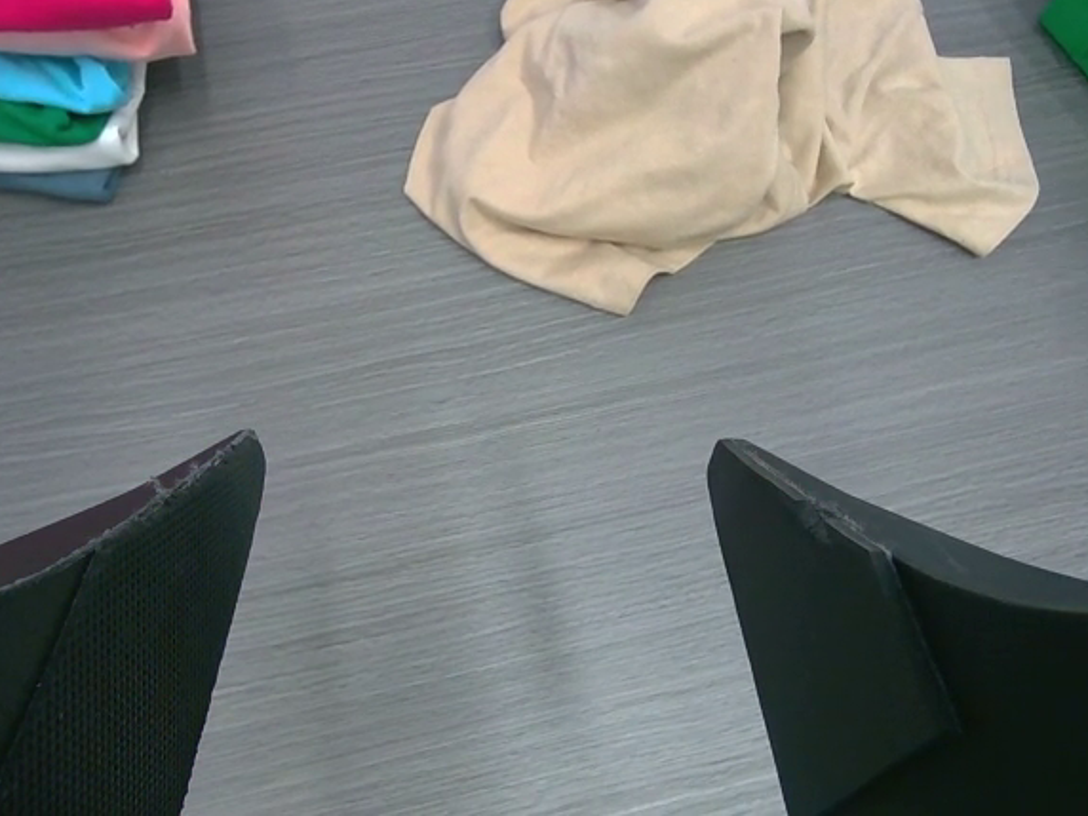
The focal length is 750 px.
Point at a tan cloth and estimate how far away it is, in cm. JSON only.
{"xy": [712, 65], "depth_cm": 39.8}
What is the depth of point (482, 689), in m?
0.362
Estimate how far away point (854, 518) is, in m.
0.099
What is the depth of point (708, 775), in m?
0.348
